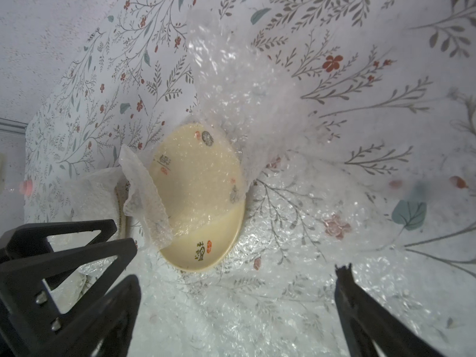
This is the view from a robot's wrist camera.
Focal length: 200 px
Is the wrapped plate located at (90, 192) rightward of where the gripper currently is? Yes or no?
No.
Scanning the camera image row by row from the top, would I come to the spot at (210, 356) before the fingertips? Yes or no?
No.
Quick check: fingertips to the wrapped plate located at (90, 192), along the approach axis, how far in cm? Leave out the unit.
19.0
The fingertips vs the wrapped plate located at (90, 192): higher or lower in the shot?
Lower.
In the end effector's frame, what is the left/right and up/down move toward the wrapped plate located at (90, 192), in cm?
left 22.2 and down 6.6
